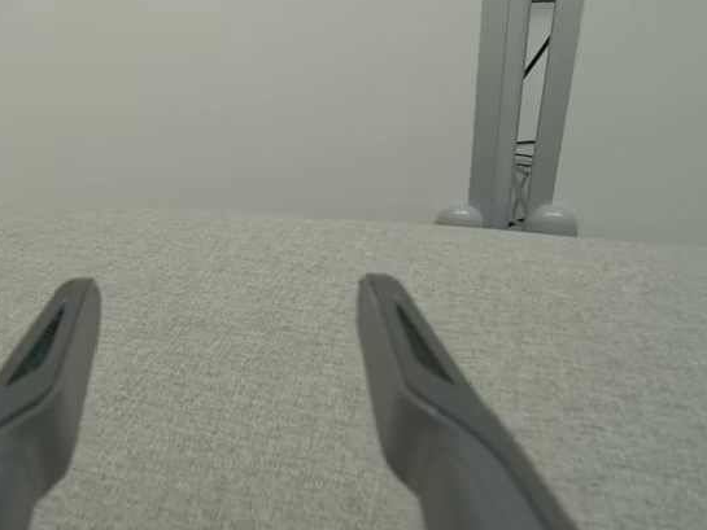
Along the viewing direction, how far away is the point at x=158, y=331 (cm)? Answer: Approx. 20.2 centimeters
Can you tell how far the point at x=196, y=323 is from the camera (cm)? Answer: Approx. 20.8 centimeters
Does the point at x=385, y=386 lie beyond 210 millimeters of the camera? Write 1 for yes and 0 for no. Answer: 0
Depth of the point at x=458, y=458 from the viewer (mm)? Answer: Approx. 78 millimeters
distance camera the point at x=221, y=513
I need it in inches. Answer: Approx. 5.5 inches
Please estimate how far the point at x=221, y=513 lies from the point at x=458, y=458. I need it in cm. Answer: Approx. 8.2 centimeters
